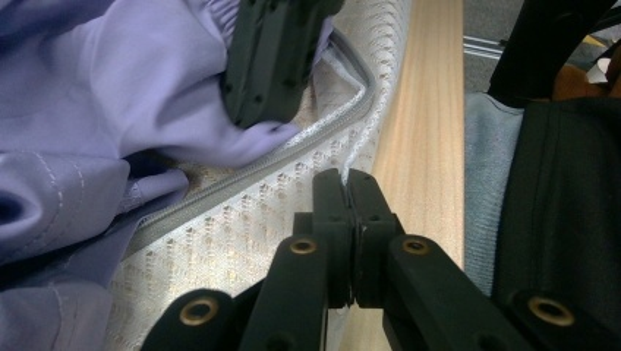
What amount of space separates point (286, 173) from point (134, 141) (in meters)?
0.054

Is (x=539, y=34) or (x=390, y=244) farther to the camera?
(x=539, y=34)

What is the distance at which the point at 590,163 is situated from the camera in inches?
6.87

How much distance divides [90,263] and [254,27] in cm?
8.6

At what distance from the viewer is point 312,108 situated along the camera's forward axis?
0.448 feet

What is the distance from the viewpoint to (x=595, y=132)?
0.618ft

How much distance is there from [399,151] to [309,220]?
6.3 centimetres

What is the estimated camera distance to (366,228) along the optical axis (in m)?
0.071

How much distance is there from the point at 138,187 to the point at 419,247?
3.17 inches

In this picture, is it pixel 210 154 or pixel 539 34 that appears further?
pixel 539 34

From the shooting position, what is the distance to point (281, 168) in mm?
98

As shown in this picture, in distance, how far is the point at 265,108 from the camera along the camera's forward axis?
11.1cm

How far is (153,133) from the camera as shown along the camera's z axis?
0.107 metres

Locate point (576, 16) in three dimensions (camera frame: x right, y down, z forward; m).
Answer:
(0.262, -0.157, 0.312)

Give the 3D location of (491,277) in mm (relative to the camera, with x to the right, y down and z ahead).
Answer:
(89, 50, 156)

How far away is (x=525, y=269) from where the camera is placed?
151 millimetres

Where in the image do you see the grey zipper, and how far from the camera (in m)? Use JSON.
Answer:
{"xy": [292, 149], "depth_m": 0.099}

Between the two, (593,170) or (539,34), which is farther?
(539,34)

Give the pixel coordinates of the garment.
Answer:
(110, 95)
